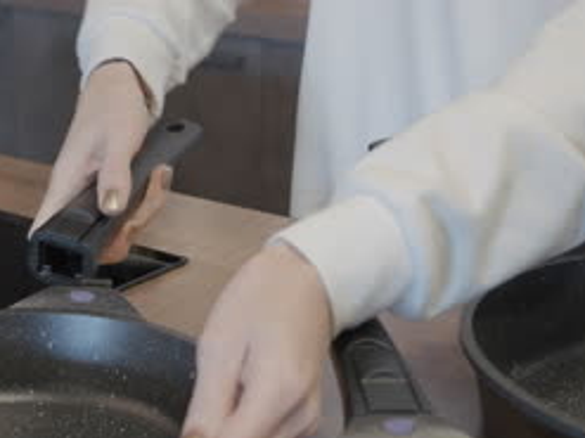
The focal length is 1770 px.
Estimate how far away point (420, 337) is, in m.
1.332
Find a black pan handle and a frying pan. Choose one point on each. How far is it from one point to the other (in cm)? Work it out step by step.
Black pan handle: at (88, 223), depth: about 127.2 cm
Frying pan: at (3, 424), depth: about 114.1 cm
Gap across the image: about 14.5 cm
Depth gap = 127.2 - 114.1 = 13.1 cm
Distance = sqrt(gap across the image^2 + depth gap^2) = sqrt(14.5^2 + 13.1^2) = 19.5 cm
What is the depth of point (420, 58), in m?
1.618
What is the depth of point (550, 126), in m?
1.151
